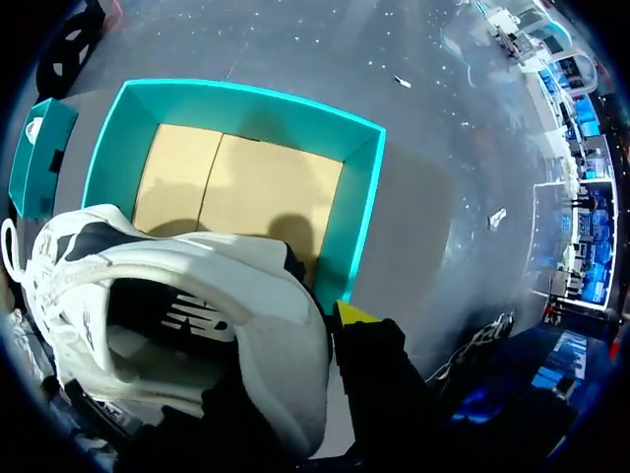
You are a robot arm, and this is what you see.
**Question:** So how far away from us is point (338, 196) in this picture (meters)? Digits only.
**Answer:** 0.323

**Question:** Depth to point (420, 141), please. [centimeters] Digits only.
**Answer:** 38.2

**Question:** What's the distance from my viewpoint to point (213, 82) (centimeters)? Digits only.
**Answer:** 17.2

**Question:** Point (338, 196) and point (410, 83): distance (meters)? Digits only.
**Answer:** 0.351

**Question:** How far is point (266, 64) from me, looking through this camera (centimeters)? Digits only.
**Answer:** 30.9

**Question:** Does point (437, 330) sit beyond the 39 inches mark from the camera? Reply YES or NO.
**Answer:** NO

